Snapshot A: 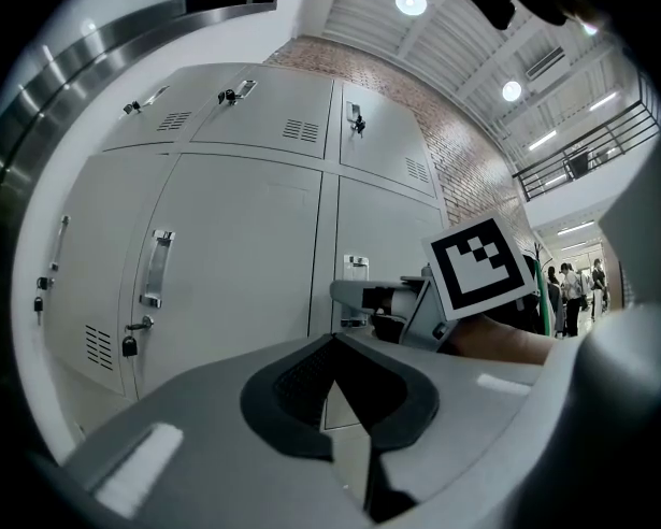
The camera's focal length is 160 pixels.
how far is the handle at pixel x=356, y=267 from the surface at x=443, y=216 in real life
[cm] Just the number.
27.8
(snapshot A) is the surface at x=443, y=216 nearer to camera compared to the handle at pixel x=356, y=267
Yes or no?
No
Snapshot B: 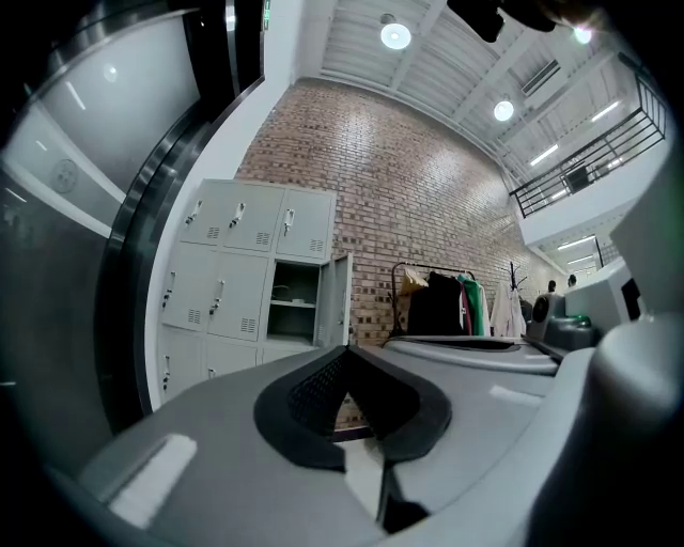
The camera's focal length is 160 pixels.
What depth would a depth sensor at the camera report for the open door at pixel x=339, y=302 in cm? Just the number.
63.6
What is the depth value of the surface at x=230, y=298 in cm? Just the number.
68.7
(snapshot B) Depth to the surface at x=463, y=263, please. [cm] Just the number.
171.0
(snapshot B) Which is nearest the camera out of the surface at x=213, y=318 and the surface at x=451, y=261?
surface at x=213, y=318
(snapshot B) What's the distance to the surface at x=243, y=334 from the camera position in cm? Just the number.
66.8
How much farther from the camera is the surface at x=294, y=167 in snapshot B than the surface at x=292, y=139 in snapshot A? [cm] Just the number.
114.5
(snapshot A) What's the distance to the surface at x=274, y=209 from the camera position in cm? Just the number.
22.3
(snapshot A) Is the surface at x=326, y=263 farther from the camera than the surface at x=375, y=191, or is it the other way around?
surface at x=375, y=191
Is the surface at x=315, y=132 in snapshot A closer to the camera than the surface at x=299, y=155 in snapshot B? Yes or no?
Yes
